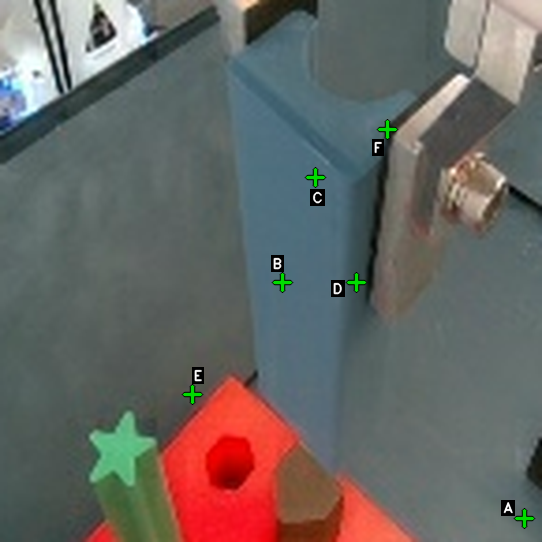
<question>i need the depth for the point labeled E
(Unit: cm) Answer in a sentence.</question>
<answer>In this image, the depth of the point labeled E is roughly 48cm.</answer>
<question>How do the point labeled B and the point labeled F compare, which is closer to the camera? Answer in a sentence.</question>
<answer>From the camera's viewpoint, the closer of the point labeled B and the point labeled F is the point labeled F.</answer>
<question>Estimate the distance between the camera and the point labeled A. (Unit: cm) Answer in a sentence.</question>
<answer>The depth of the point labeled A is 43cm.</answer>
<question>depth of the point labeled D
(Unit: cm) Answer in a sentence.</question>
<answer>The camera sees the point labeled D at a depth of 13cm.</answer>
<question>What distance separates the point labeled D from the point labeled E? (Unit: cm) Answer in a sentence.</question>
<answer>distance from the point labeled D to the point labeled E is roughly 36cm</answer>
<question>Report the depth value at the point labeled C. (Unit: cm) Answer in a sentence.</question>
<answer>Along the camera's viewing axis, the point labeled C is 12cm out.</answer>
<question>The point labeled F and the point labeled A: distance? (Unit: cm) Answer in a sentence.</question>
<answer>As the crow flies, the point labeled F to the point labeled A is 39cm.</answer>
